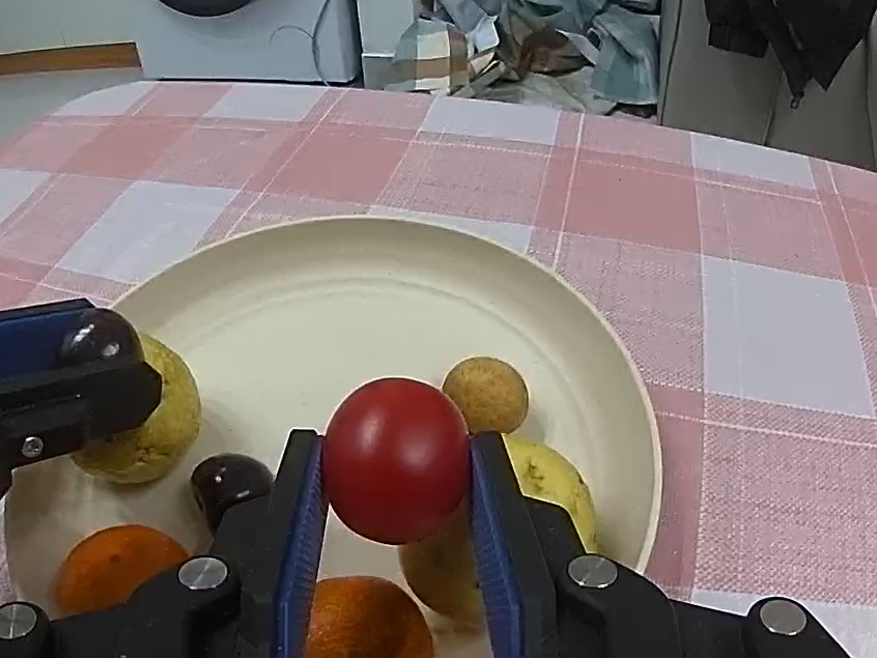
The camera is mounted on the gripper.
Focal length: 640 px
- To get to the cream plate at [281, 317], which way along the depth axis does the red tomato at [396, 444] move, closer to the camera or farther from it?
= farther
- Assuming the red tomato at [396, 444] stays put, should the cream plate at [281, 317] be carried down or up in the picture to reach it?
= down
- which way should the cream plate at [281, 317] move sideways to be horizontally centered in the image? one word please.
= right
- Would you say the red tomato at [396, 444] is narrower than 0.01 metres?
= nope
